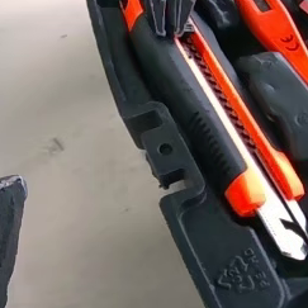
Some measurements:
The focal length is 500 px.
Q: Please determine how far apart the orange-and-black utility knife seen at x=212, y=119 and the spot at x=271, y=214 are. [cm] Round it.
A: 4 cm
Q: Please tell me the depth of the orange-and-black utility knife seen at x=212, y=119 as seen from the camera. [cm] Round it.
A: 18 cm
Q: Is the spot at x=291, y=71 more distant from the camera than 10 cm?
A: yes
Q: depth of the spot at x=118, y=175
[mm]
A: 202 mm
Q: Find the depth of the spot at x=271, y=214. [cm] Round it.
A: 17 cm
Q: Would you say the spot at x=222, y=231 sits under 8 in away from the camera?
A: yes
